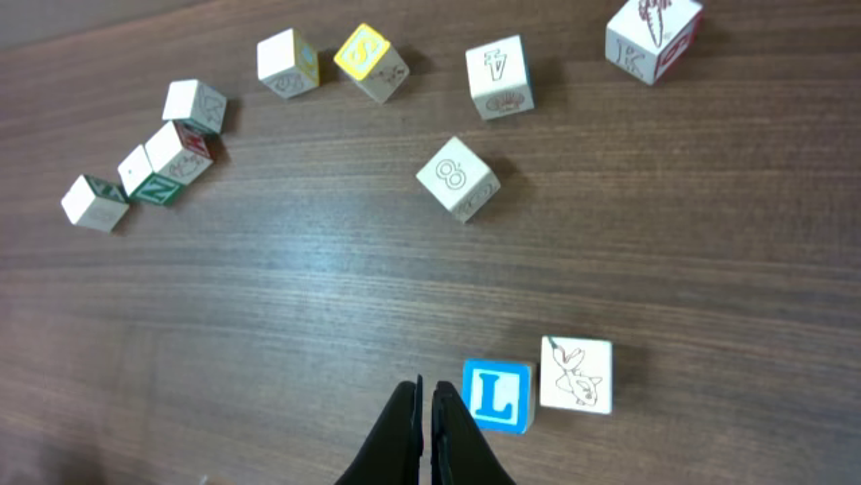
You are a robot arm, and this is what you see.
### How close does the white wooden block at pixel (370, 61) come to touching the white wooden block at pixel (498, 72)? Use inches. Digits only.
1.9

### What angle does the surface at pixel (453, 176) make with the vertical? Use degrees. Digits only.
84

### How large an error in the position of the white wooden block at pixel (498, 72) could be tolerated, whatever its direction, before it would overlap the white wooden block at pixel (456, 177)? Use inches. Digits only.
0.9

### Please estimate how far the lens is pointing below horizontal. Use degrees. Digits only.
67

